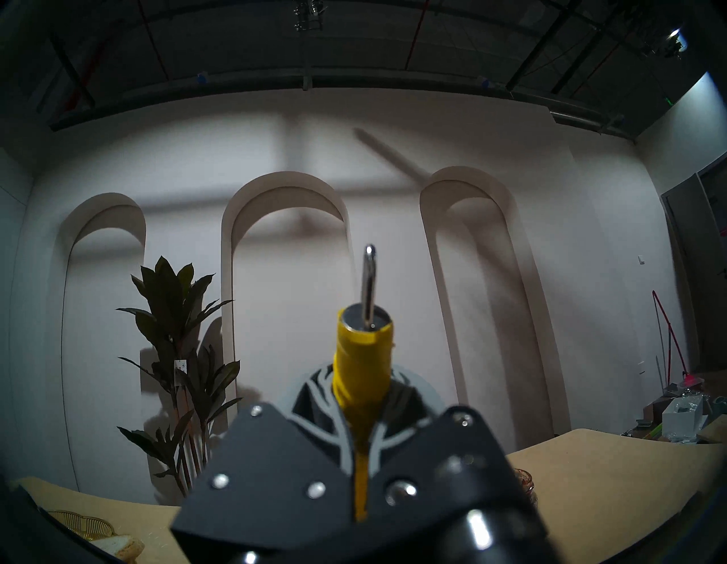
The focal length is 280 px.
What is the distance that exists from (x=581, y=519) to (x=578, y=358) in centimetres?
191.7

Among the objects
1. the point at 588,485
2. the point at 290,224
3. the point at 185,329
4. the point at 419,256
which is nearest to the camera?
the point at 588,485

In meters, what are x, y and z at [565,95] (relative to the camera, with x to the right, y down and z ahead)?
(3.041, -2.757, 3.381)

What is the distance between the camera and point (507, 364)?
1.82 meters

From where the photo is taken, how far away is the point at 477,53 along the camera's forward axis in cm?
334.6

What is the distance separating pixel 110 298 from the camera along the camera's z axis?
1.60m

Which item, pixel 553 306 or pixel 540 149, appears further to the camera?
pixel 540 149

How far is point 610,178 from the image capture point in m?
2.51

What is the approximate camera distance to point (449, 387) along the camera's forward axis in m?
1.54

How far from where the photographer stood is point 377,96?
2078 mm

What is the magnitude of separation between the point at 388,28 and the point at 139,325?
4.08 m

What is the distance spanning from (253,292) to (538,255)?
6.458 feet

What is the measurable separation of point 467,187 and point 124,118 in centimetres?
281.6

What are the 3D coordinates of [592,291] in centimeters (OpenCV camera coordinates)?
(173.2, 7.0, 183.9)

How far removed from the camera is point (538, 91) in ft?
7.94

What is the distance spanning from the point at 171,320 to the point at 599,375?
265.4cm

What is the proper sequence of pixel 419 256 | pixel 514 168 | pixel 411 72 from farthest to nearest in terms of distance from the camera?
pixel 411 72 > pixel 514 168 > pixel 419 256

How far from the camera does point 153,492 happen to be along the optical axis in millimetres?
1194

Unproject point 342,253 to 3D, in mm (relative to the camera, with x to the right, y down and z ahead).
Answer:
(-119, -199, 1889)

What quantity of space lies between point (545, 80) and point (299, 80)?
3.60 meters

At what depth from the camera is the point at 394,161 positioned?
1918 millimetres

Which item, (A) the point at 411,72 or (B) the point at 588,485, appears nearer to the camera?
(B) the point at 588,485
